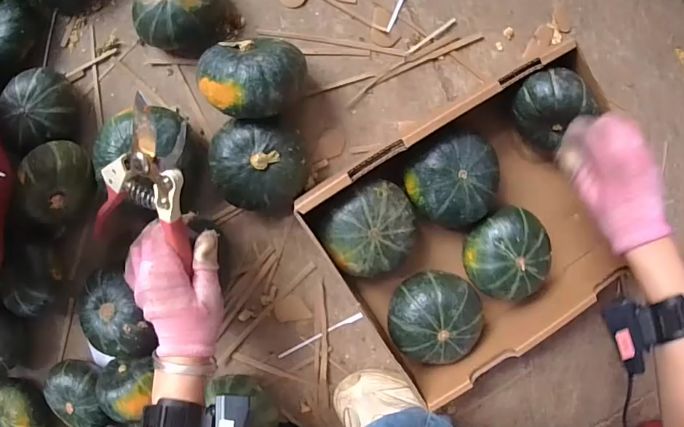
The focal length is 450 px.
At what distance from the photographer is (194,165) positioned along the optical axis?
43.1cm

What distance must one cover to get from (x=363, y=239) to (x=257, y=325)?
0.558ft

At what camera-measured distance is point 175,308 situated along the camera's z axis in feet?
1.13

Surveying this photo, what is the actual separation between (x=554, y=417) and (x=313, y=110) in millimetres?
525

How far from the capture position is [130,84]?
43.6cm

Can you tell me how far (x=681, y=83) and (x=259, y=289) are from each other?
66.8cm

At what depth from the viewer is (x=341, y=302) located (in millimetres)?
491

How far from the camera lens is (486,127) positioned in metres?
0.47

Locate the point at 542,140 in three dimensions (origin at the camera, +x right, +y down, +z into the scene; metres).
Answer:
(0.212, -0.085, 0.438)

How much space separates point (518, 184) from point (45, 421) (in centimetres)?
68.2

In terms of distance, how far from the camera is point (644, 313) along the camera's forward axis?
1.033ft

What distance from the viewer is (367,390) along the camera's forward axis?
464mm

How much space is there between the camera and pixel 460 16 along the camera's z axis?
0.46 metres

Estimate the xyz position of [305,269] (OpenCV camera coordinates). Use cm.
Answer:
(-4.0, 6.1, 48.4)

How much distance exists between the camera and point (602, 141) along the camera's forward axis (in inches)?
13.18

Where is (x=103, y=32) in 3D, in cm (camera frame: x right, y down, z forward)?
(-25.6, -21.9, 42.4)
